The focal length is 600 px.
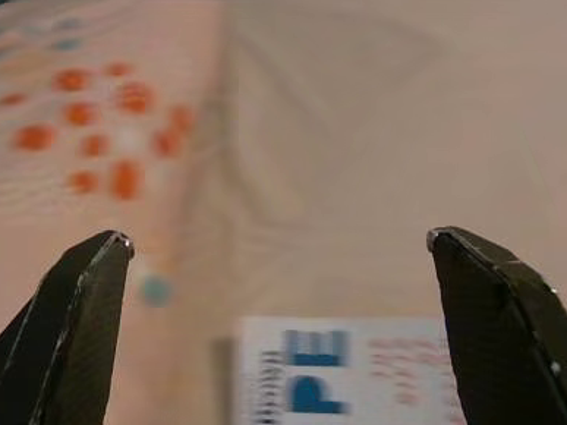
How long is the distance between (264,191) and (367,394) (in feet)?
0.75

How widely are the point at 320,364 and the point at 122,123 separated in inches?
9.85

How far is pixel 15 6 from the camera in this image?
67.2 centimetres

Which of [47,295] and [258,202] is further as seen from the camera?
[258,202]

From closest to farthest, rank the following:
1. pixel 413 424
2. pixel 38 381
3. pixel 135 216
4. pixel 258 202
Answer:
pixel 38 381, pixel 413 424, pixel 135 216, pixel 258 202

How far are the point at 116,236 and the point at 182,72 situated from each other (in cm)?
50.5

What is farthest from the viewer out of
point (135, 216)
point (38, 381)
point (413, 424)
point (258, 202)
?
point (258, 202)

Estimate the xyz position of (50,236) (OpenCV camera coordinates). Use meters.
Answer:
(-0.164, 0.017, 0.408)

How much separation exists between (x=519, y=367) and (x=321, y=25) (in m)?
0.71

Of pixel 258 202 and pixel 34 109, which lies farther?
pixel 258 202

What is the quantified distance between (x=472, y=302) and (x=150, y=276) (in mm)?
371

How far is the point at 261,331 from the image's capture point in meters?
0.42

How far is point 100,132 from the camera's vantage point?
47.3 centimetres

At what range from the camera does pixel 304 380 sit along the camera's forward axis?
0.41 meters

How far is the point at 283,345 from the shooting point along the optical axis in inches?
16.45

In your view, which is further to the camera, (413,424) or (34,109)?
(34,109)

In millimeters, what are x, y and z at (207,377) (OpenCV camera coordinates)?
(-59, 127, 462)

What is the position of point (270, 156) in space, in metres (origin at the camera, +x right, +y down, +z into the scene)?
(-0.014, -0.057, 0.594)

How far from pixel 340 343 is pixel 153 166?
21.0cm

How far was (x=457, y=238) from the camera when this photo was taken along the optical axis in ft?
0.35

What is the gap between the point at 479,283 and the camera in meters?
0.09

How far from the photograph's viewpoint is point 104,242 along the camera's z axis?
10.0 centimetres

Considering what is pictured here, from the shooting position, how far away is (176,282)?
1.709ft
